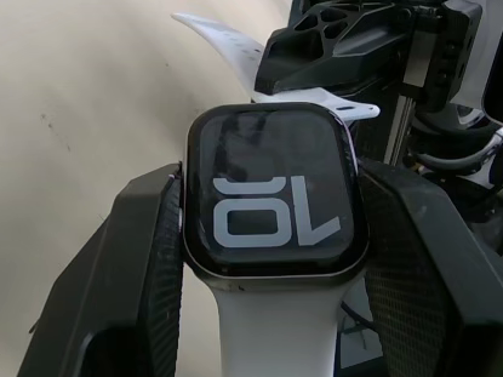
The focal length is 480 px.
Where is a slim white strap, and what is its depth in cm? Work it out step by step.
Location: (276, 335)
Opposite edges: (222, 359), (333, 355)
Size in pixels = √((333 - 222)² + (359 - 355)²) = 111 px
Real size ≈ 2.2 cm
Depth = focal length × real size / size in pixels = 480 × 2.2 / 111 = 9.5 cm
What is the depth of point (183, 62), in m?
0.28
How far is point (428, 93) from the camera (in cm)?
16.1
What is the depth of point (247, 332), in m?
0.09
